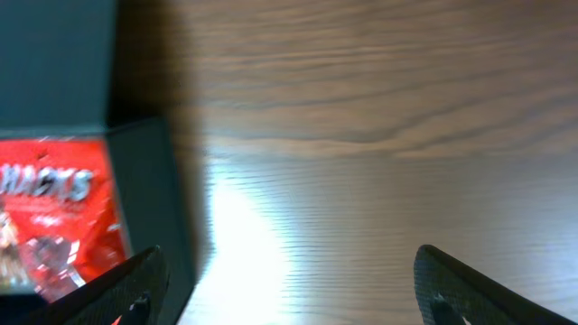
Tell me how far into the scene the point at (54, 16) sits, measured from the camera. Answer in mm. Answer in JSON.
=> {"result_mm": 187}
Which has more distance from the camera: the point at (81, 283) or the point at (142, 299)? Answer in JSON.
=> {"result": "point at (81, 283)"}
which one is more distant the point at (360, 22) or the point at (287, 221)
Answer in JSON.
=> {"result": "point at (287, 221)"}
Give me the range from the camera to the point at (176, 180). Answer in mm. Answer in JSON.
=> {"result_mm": 267}
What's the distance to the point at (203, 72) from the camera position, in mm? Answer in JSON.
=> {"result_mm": 239}
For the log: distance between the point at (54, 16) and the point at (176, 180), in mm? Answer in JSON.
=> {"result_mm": 145}
